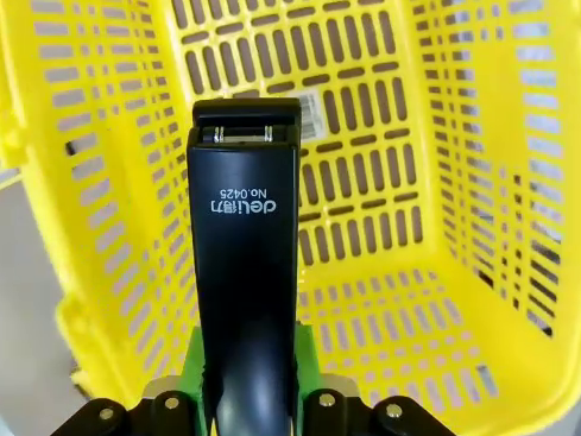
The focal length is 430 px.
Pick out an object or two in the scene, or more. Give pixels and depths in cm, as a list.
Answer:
- stapler [245, 277]: 10.5 cm

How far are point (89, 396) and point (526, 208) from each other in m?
0.433

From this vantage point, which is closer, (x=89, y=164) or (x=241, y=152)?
(x=241, y=152)

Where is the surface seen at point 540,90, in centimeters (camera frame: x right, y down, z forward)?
(12.5, -6.2, 18.4)

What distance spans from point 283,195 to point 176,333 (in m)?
0.187

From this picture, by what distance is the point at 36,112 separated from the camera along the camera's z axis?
0.514 ft

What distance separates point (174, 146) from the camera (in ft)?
0.998

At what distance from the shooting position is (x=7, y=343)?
40.1cm

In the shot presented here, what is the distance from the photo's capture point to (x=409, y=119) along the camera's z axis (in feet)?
1.083

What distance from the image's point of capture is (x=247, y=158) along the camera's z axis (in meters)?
0.095

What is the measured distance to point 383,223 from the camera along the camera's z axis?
0.358 meters

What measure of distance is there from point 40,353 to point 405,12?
19.16 inches

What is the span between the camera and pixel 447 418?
22.3cm

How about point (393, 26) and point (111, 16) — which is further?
point (393, 26)

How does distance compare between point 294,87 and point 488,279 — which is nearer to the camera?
point 488,279

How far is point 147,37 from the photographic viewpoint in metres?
0.277

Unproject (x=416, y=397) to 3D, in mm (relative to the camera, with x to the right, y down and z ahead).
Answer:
(79, 110, 243)

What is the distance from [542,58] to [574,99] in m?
0.027
